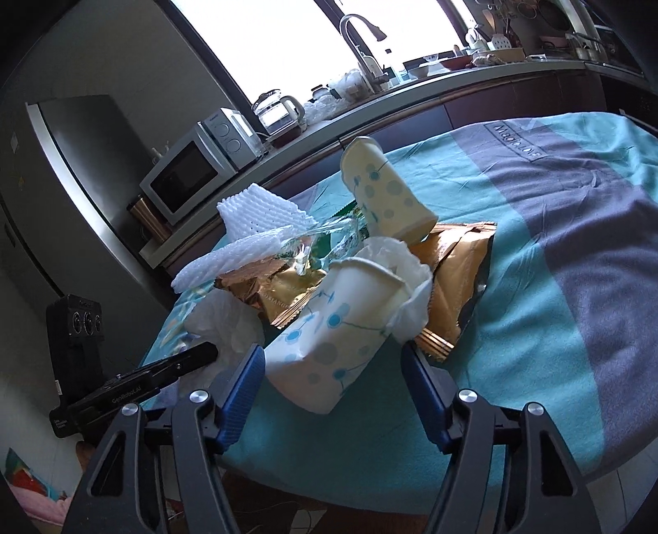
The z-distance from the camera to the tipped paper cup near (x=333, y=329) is 11.2 centimetres.
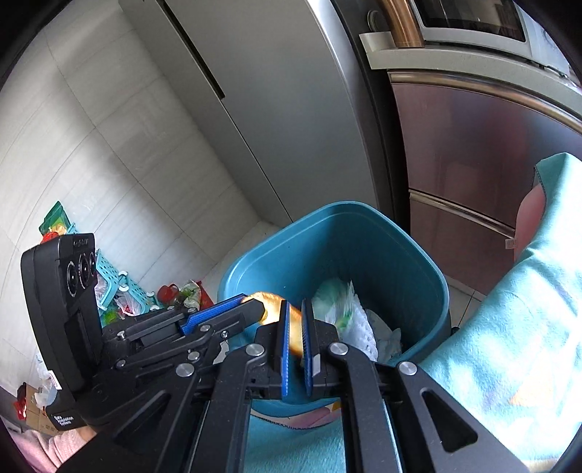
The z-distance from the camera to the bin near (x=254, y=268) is 27.0 centimetres.
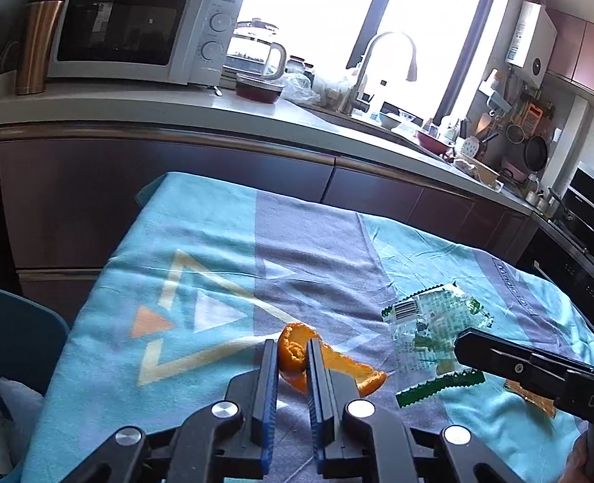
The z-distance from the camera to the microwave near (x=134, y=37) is 51.0 centimetres.
